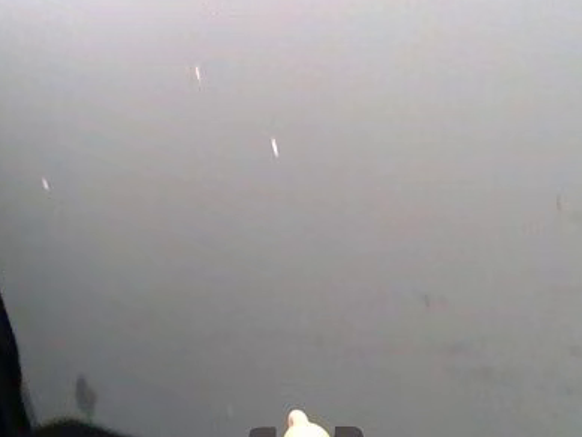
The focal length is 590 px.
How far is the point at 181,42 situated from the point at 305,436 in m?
0.503

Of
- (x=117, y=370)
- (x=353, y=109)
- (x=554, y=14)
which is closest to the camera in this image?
(x=554, y=14)

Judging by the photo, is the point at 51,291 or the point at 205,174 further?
the point at 51,291

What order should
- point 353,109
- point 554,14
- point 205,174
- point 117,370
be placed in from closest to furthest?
point 554,14, point 353,109, point 205,174, point 117,370

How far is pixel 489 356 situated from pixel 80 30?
0.561m

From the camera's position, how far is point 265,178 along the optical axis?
1.800 ft

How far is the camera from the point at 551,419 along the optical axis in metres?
0.420

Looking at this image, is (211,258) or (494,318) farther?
(211,258)

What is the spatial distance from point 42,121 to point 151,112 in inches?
9.14

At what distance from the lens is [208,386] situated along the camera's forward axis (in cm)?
66.8

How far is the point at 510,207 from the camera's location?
41.0cm

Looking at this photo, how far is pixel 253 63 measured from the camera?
0.531 m

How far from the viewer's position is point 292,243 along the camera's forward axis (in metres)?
0.543

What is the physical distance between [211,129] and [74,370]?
0.503 m

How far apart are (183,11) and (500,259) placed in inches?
14.61

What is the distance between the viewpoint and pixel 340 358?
535mm

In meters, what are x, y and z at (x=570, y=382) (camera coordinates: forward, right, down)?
(0.407, 0.195, 0.115)

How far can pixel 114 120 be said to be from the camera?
677mm

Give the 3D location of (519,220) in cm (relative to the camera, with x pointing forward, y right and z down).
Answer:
(40.8, 15.7, 0.2)

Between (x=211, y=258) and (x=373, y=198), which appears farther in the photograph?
(x=211, y=258)

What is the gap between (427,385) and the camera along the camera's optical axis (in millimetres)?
481

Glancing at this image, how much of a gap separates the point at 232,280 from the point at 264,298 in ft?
0.147

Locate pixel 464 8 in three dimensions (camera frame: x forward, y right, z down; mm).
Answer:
(405, 116, -140)
